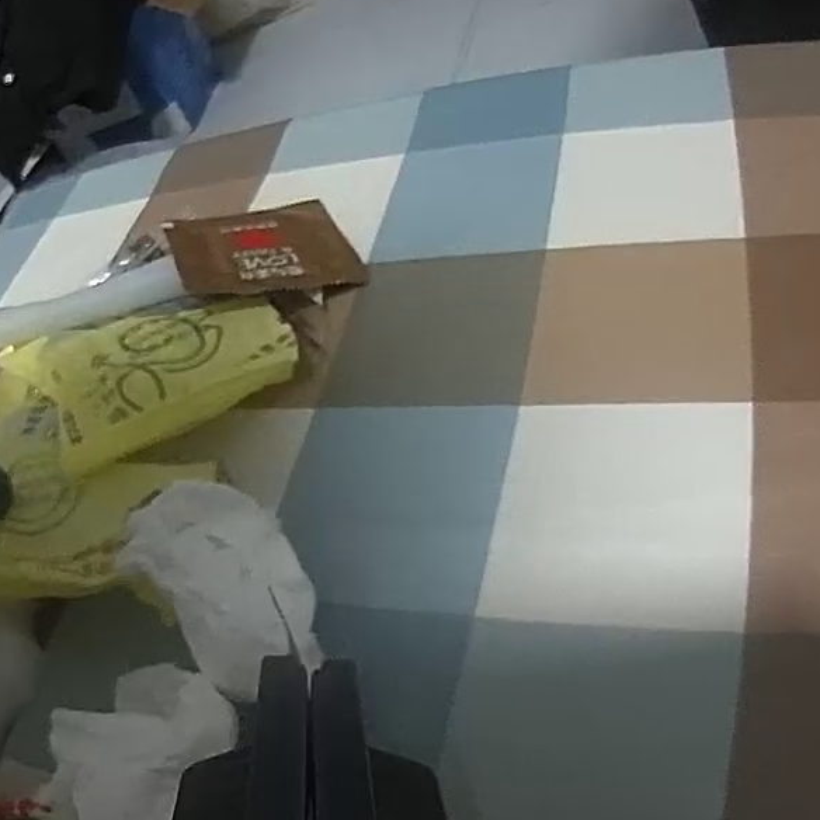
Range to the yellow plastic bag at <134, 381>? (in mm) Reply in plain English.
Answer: From where the picture was taken, the yellow plastic bag at <134, 381> is about 259 mm away.
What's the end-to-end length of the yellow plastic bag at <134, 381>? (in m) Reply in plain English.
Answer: In the real world, the longest dimension of the yellow plastic bag at <134, 381> is about 0.075 m.
